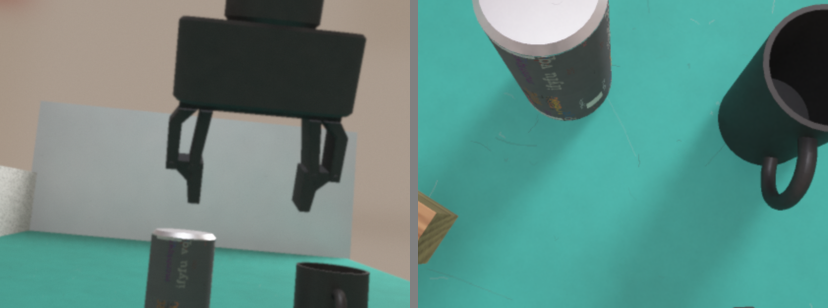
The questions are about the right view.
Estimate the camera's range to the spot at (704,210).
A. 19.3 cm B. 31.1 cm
B. 31.1 cm
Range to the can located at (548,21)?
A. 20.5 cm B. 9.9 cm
A. 20.5 cm
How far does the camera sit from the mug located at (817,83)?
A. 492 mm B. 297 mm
B. 297 mm
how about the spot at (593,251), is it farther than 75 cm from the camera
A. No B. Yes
A. No
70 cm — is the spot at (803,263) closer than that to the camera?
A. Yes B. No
A. Yes
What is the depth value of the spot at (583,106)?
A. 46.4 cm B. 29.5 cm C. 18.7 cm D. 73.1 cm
B. 29.5 cm
